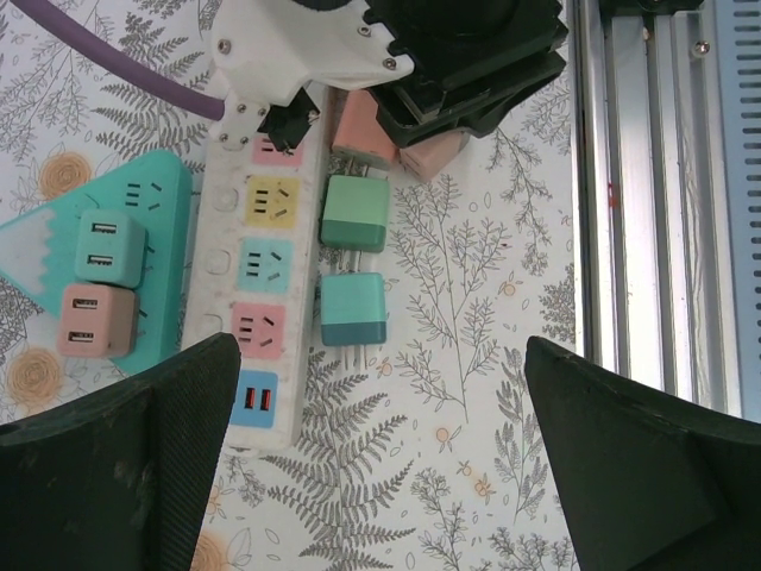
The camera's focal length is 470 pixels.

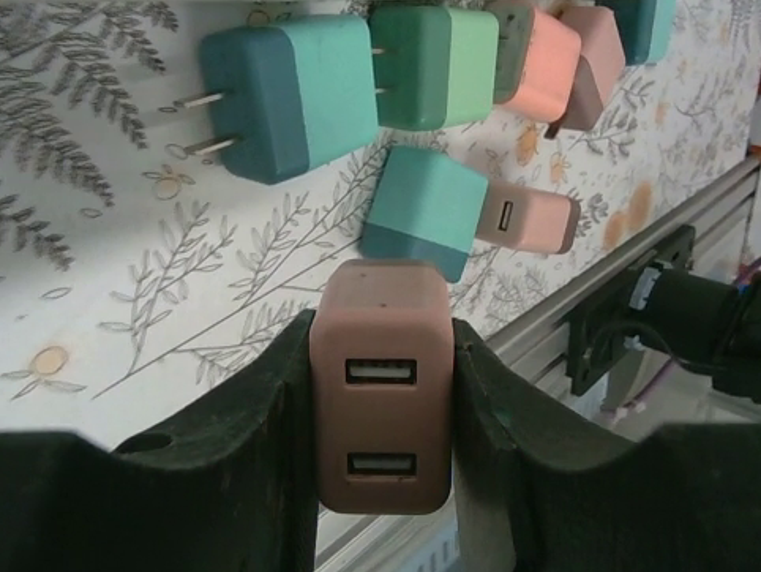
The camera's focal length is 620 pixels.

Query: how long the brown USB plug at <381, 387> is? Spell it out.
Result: Five centimetres
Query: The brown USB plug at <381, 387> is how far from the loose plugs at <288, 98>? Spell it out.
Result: Nine centimetres
